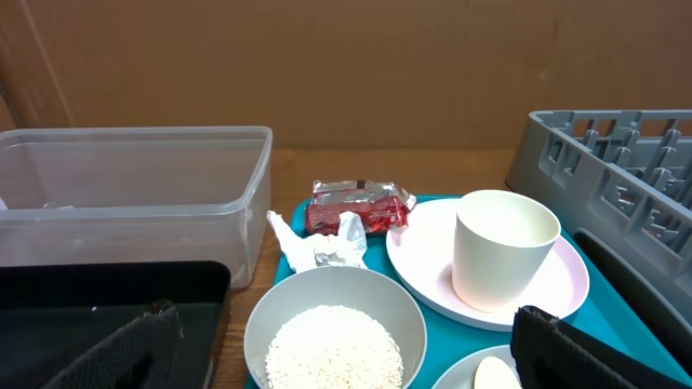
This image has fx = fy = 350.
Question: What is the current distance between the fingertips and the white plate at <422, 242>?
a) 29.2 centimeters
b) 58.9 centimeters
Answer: a

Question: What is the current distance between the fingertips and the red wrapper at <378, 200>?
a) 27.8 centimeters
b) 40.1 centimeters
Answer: a

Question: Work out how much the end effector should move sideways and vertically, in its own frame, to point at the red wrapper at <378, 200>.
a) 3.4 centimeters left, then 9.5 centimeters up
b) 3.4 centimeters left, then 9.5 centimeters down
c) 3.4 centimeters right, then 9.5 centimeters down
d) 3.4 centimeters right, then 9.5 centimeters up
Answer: c

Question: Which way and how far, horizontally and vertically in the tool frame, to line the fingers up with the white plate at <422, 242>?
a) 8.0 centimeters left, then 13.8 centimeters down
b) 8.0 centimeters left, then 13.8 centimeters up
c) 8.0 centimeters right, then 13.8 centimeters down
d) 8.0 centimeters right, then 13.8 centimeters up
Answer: c

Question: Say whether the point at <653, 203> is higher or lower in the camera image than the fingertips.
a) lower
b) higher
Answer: b

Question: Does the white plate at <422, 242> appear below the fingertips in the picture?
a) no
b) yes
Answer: a

